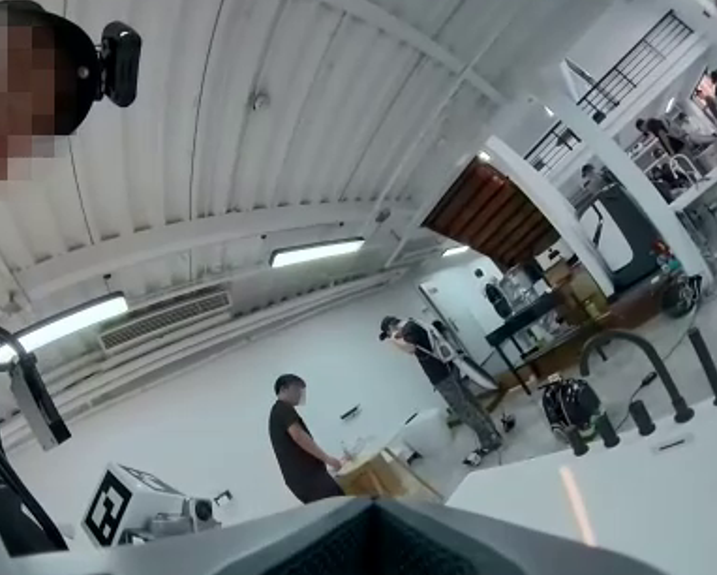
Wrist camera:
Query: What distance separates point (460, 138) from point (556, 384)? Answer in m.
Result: 2.70
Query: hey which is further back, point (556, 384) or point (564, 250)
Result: point (564, 250)
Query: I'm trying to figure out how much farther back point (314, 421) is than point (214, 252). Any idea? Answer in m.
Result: 0.56
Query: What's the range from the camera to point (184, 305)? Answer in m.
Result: 2.34
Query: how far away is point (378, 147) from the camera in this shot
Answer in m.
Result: 2.59
